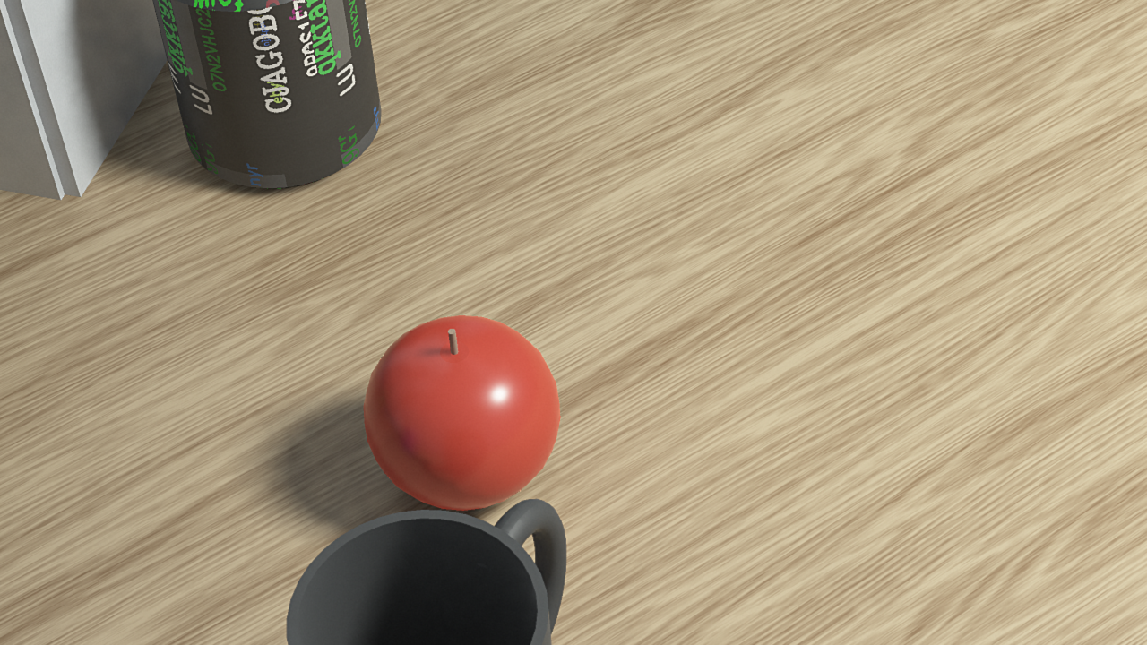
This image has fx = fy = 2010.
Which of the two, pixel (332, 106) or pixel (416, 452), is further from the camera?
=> Pixel (332, 106)
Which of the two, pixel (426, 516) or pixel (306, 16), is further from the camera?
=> Pixel (306, 16)
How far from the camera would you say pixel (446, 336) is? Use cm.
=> 67.7cm
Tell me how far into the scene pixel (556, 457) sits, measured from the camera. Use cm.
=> 71.9cm
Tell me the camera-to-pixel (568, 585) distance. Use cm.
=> 68.1cm
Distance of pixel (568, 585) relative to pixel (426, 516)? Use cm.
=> 12.6cm
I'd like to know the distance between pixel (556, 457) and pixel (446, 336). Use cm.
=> 7.1cm
